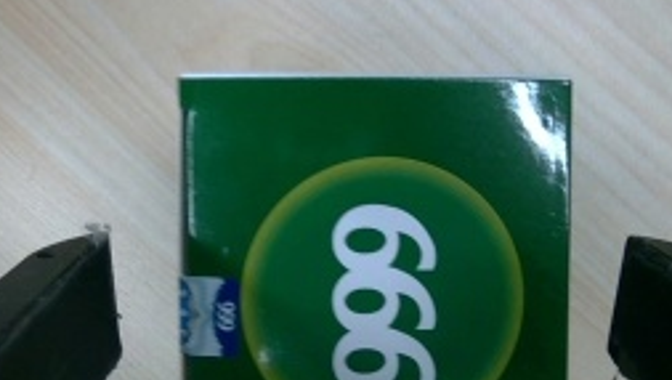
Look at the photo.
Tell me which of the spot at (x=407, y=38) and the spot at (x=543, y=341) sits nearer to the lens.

the spot at (x=543, y=341)

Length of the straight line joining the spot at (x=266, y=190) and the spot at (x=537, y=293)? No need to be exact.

5 centimeters

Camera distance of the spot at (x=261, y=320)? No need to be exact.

11 centimeters

